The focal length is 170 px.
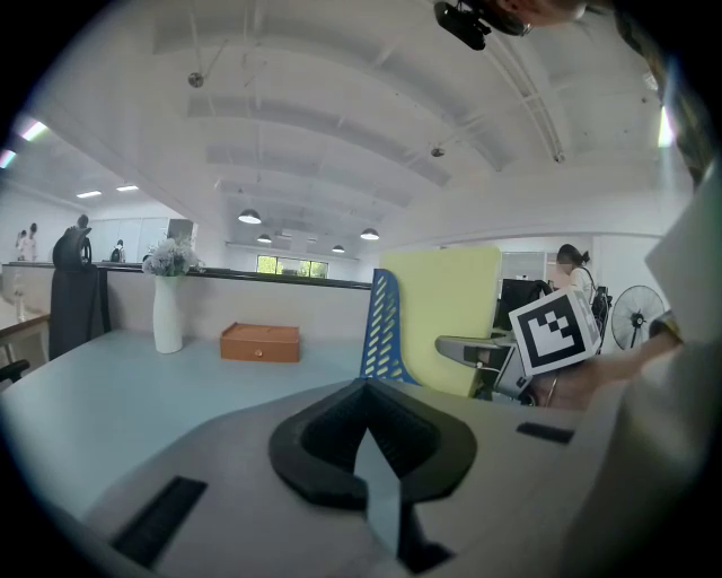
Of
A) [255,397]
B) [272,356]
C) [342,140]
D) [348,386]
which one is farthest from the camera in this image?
[342,140]

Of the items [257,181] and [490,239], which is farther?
[257,181]

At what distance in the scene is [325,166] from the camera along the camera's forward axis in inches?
129.03

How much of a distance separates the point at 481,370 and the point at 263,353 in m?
0.539

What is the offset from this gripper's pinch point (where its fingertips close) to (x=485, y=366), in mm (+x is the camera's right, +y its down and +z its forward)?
(134, 34, 54)

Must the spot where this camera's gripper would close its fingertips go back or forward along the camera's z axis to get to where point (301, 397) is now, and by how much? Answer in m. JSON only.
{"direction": "back", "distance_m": 0.029}

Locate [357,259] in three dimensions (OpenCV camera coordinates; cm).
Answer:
(-24.1, -118.7, 622.7)

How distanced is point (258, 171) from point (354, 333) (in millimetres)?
4597

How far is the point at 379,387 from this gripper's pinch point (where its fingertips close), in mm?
16

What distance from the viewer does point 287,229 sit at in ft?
18.068

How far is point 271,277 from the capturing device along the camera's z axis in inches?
23.49

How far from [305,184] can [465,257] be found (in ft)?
15.664

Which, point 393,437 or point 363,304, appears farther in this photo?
point 363,304

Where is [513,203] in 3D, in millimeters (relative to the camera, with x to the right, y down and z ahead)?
(2620, -1527, 2202)

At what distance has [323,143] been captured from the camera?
2.647 m

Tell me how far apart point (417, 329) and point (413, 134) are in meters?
3.450

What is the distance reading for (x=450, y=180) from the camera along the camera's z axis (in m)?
3.187

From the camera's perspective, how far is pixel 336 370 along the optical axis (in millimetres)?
496

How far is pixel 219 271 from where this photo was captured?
524 millimetres

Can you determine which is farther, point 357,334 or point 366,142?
point 366,142

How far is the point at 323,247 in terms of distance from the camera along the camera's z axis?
237.68 inches

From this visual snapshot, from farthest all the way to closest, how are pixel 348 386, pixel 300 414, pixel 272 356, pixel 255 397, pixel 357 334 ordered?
1. pixel 357 334
2. pixel 272 356
3. pixel 255 397
4. pixel 348 386
5. pixel 300 414

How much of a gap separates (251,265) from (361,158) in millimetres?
4973

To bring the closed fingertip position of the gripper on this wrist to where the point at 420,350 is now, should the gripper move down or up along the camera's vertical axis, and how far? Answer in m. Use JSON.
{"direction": "down", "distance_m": 0.045}

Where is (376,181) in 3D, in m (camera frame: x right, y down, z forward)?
(0.303, -2.638, 3.664)

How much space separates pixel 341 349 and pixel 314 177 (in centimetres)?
429.1

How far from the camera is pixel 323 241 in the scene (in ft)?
19.727
